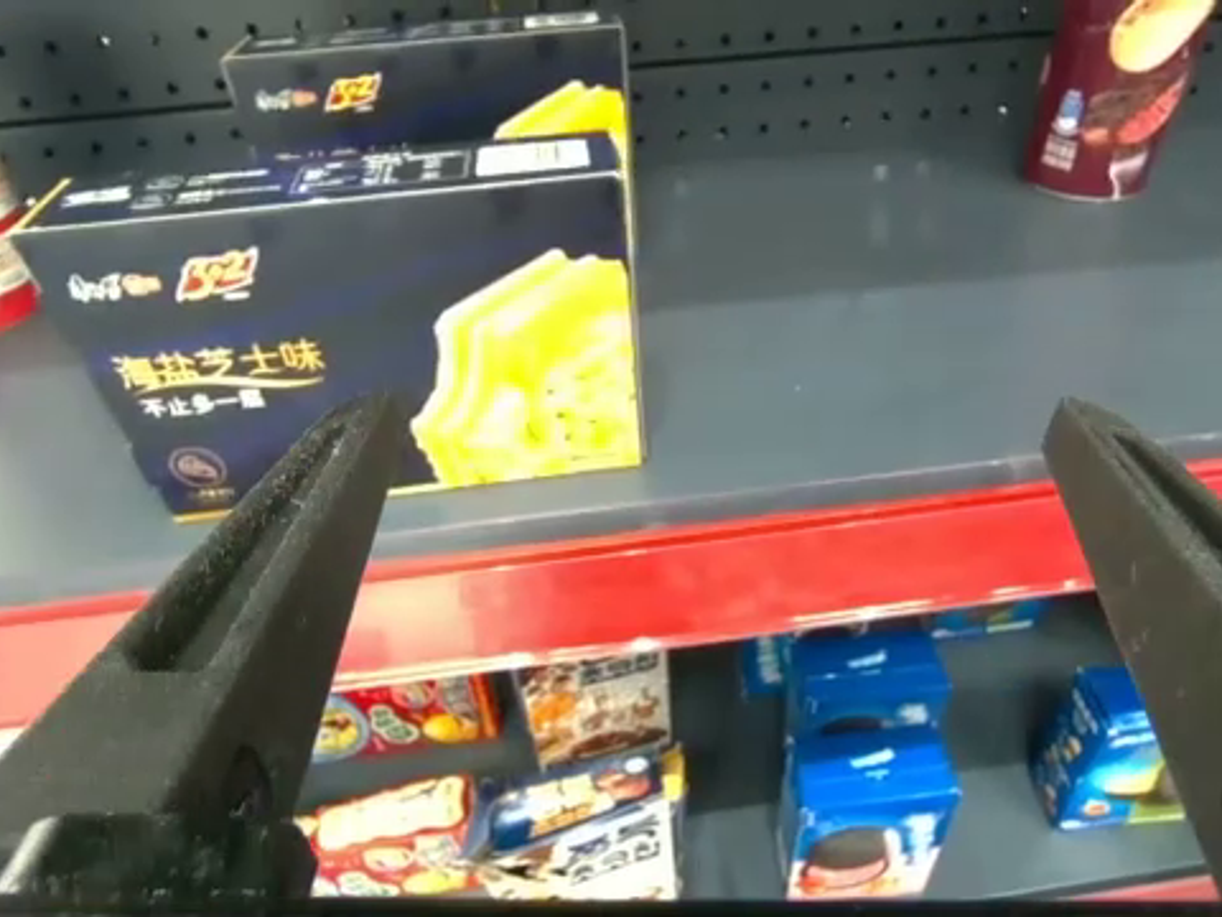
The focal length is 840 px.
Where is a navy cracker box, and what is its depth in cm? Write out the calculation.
Position in the image: (352, 322)
Edge pixels: (80, 353), (632, 302)
Span in the image = sqrt((632 - 80)^2 + (353 - 302)^2) = 554 px
Real span: about 15.6 cm
Depth = focal length * real span / span in the image = 840 * 15.6 / 554 = 23.7 cm
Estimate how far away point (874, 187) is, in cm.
45.1
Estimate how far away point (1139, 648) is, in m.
0.10
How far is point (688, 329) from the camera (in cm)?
35.1
